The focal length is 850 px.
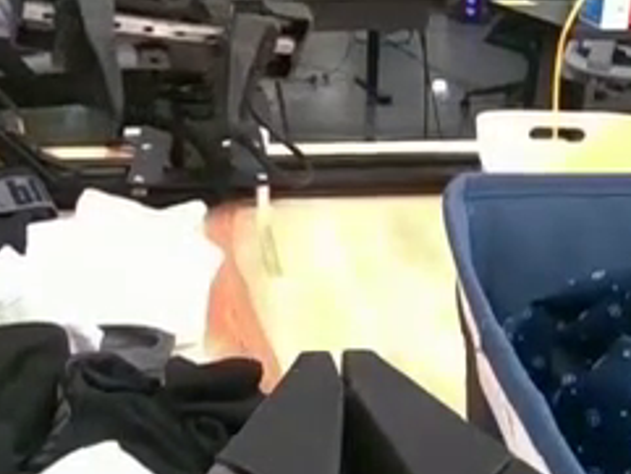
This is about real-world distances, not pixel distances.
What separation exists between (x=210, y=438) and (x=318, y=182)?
447 mm

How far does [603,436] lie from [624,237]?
19.4 cm

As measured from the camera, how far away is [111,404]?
38.0cm

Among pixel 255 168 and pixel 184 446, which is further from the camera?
pixel 255 168

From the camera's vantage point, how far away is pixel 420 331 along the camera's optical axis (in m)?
0.531

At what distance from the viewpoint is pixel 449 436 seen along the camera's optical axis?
79mm

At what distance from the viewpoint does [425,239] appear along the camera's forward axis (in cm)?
67.8

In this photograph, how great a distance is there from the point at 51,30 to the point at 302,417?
46.8 cm

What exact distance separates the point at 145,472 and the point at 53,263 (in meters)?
0.252

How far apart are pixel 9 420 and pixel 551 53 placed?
8.027 ft

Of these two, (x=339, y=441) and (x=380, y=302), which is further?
(x=380, y=302)

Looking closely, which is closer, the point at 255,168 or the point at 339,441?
the point at 339,441

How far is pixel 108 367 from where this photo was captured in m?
0.415

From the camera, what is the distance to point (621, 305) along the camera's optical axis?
262mm

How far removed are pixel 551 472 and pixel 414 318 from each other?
0.350 meters

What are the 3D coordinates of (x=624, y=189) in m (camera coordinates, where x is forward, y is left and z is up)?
(0.395, -0.140, 0.022)

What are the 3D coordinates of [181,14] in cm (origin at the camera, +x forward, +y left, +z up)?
(51.5, 8.2, 13.6)

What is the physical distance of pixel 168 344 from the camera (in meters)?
0.472

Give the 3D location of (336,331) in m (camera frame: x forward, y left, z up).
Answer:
(0.527, -0.012, -0.058)

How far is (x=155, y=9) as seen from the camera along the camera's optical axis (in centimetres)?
51.0

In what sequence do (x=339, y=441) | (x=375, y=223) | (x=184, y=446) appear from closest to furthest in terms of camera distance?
(x=339, y=441) → (x=184, y=446) → (x=375, y=223)

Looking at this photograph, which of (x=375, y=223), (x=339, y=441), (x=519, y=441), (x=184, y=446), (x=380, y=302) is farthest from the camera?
(x=375, y=223)

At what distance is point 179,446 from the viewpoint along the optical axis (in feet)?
1.162
